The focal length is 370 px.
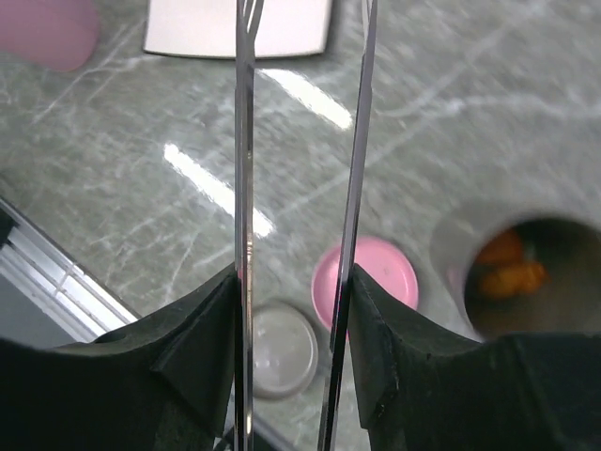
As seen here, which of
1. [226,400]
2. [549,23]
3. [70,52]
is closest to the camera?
[226,400]

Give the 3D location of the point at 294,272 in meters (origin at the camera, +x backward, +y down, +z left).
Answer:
(-0.438, 0.058, 0.015)

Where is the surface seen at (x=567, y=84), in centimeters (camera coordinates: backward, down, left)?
(-36.1, -13.8, -25.7)

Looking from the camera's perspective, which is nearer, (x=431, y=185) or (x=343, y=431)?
(x=431, y=185)

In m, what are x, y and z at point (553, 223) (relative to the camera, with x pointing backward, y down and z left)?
(-0.295, 0.000, -0.198)

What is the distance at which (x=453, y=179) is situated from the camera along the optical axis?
392mm

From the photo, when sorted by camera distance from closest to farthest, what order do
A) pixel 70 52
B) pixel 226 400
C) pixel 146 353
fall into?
1. pixel 146 353
2. pixel 226 400
3. pixel 70 52

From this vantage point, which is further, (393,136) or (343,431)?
(343,431)

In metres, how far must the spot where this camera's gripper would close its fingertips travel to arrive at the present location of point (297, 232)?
0.283

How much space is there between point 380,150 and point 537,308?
0.213 m

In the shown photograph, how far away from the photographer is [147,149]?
459mm

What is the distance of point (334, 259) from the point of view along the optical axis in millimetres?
408

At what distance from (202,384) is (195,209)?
387 millimetres

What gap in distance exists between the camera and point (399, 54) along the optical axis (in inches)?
15.33

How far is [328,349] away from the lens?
1.440 feet

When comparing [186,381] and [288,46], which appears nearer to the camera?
[186,381]

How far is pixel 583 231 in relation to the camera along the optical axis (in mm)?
258

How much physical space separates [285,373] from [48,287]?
35.4 centimetres

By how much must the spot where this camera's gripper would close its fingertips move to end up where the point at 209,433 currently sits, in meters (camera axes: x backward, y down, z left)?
(0.055, 0.036, 0.020)

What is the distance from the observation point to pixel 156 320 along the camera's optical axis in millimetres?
87

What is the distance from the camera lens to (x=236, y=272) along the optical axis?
128 mm

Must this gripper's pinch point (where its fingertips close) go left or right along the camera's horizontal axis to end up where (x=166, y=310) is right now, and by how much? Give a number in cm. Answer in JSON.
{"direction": "left", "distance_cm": 3.1}

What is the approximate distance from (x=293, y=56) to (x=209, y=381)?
0.390 m

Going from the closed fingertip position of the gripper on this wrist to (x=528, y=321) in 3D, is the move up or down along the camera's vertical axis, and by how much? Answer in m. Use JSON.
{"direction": "down", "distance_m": 0.064}

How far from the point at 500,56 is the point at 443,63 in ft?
0.182

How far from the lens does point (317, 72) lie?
40.8 cm

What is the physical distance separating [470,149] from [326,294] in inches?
8.57
